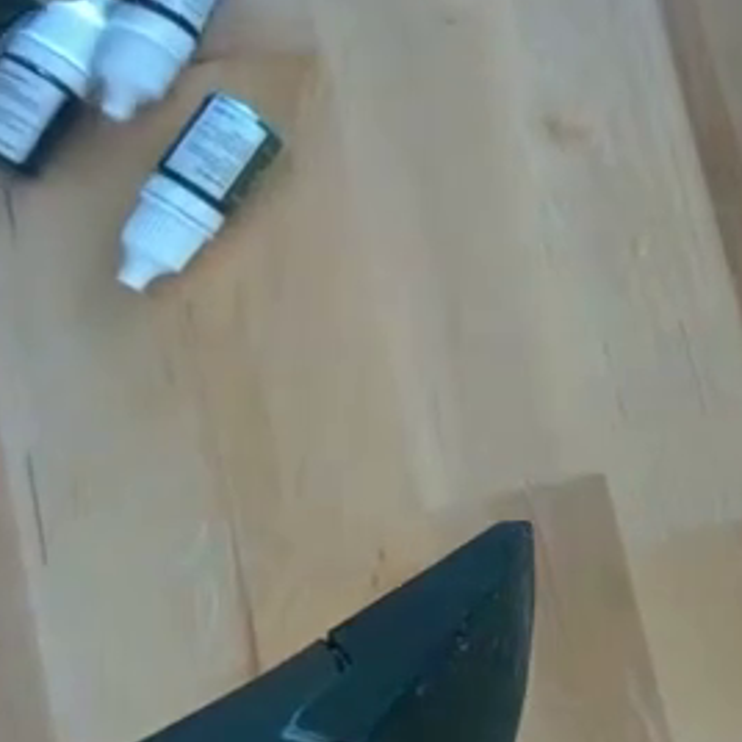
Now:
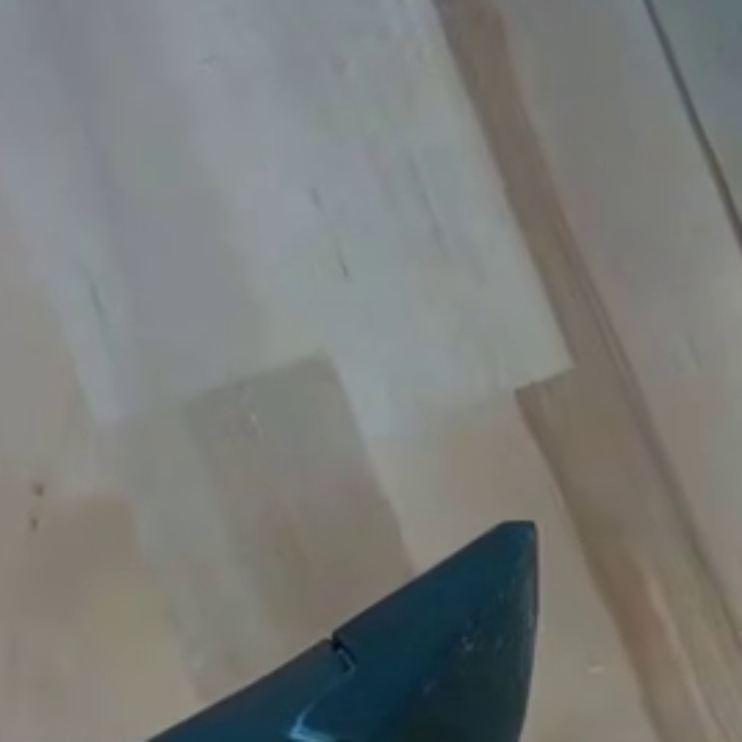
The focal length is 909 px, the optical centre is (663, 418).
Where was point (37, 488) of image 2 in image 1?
[381, 556]
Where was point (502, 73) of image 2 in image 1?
out of view
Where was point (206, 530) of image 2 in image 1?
hidden
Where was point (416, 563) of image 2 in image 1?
[651, 651]
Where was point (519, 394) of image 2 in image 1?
out of view
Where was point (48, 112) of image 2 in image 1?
[422, 269]
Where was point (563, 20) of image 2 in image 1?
out of view
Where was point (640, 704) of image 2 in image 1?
out of view
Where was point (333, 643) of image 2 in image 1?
on the gripper
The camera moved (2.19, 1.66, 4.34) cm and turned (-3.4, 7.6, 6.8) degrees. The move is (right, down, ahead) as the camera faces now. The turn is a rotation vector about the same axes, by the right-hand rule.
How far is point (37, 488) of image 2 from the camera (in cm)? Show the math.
Match in image 1: (381, 556)
Lens distortion: too large to triangulate
Depth by eye ~ 16.1 cm
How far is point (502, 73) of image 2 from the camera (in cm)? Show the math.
Match in image 1: out of view, so can't triangulate
Depth by eye ~ 18.9 cm
